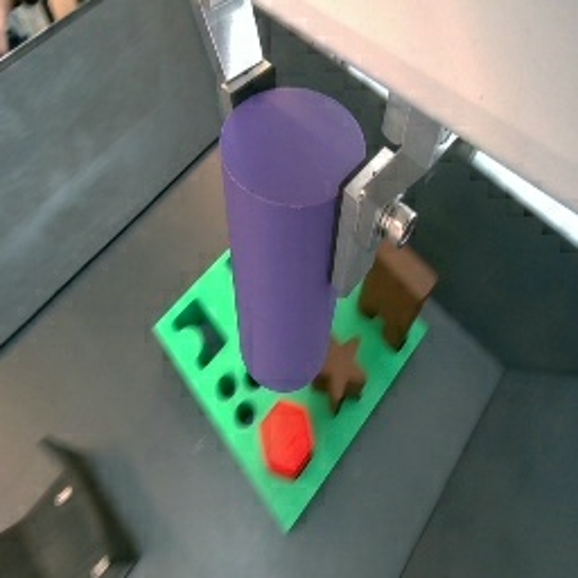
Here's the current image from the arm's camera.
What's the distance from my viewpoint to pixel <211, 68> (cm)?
In this image, the depth of pixel <211, 68> is roughly 57.7 cm.
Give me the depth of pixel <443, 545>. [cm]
Measured from the camera, pixel <443, 545> is 35.4 cm away.
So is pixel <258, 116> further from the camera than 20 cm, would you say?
no
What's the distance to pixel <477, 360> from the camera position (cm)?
Pixel <477, 360> lies at roughly 44.7 cm from the camera.
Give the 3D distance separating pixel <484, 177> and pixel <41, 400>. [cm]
Taking depth into account, pixel <484, 177> and pixel <41, 400> are 55.4 cm apart.
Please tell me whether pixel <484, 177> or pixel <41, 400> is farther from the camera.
Checking pixel <484, 177> against pixel <41, 400>, the farther from the camera turns out to be pixel <41, 400>.
